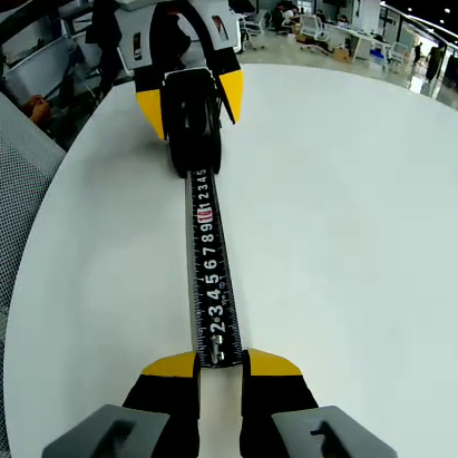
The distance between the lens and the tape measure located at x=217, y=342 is 0.116 metres.
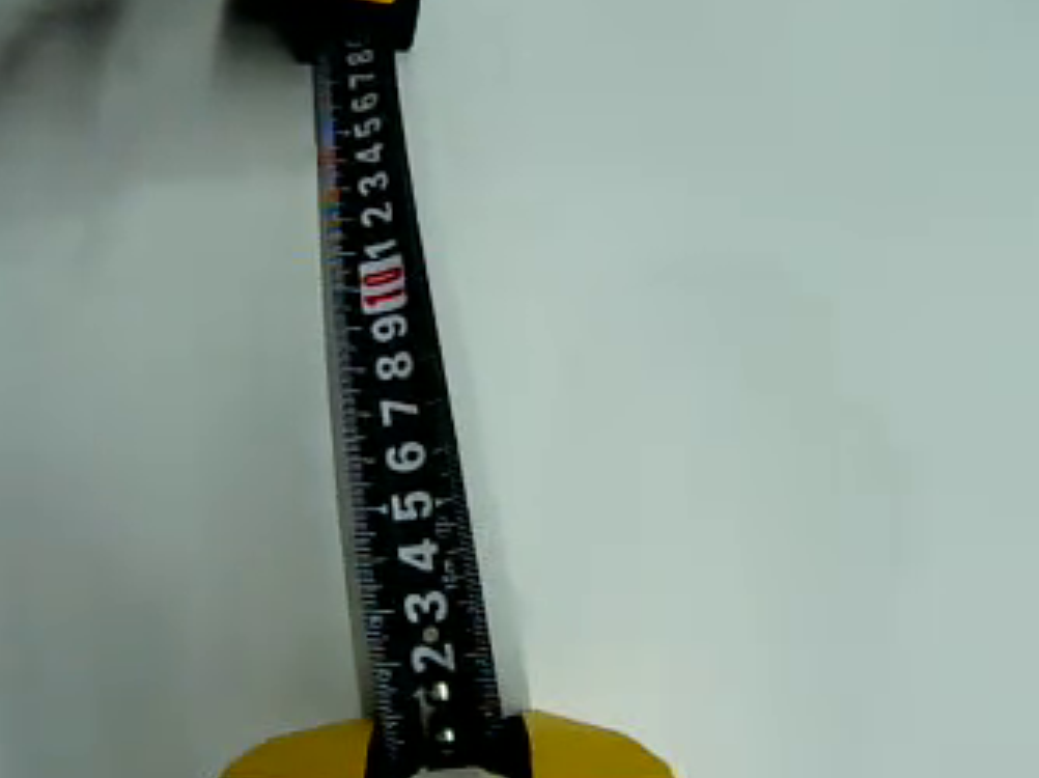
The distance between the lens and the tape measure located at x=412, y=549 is 0.116 metres.
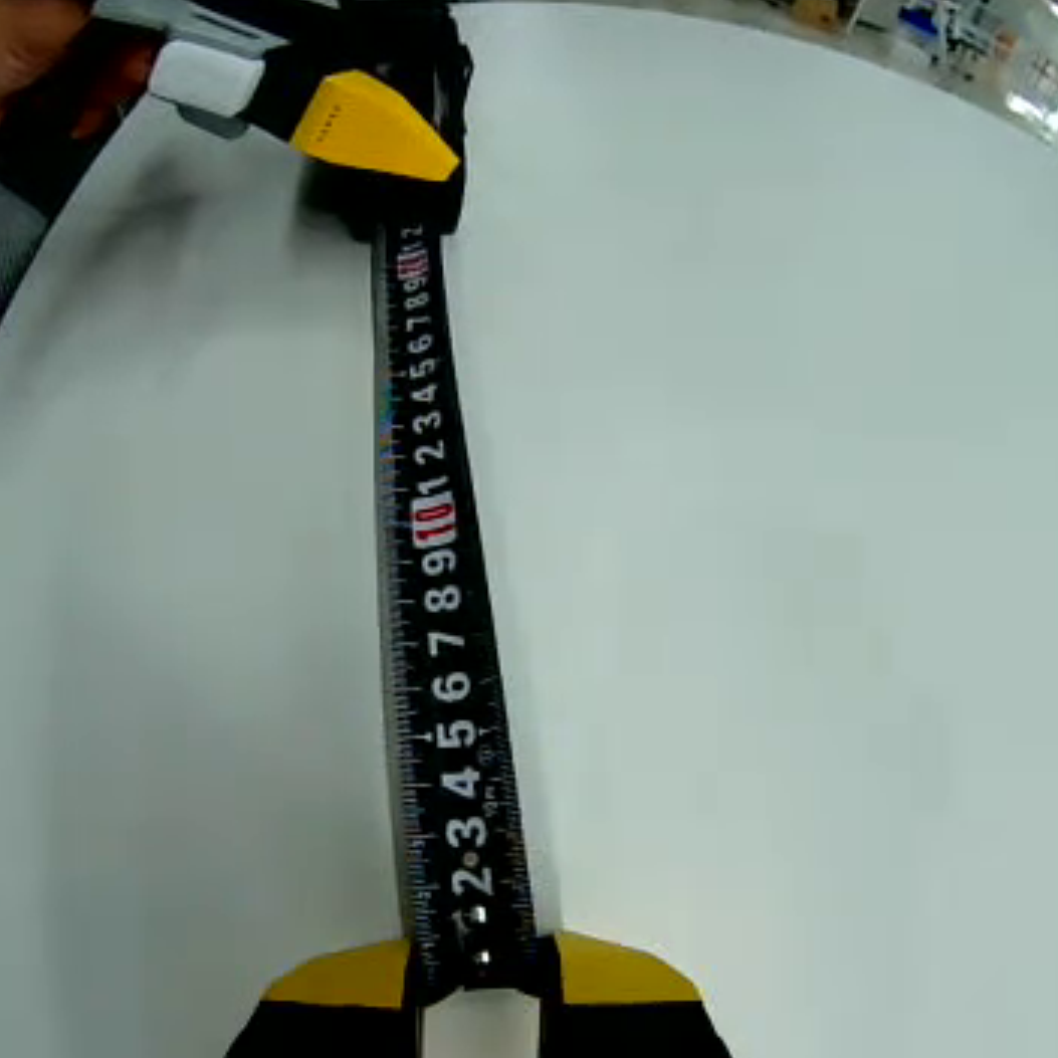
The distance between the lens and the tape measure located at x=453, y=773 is 0.118 metres.
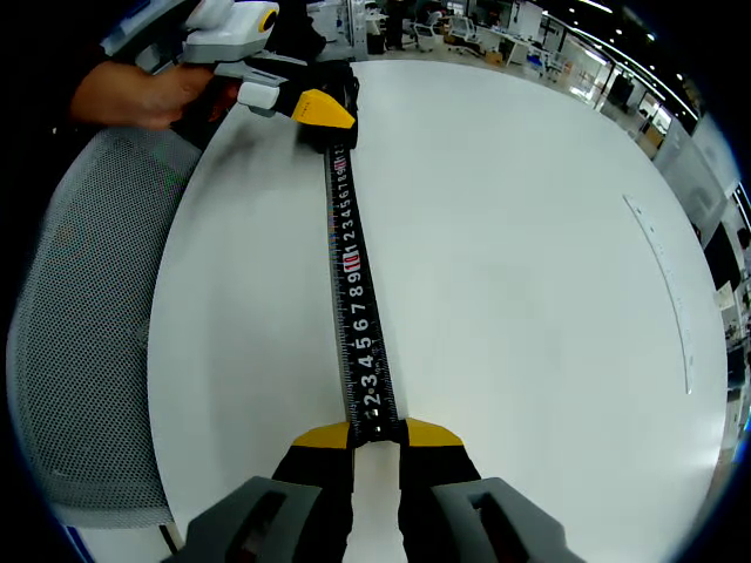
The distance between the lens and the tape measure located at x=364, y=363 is 0.117 metres.
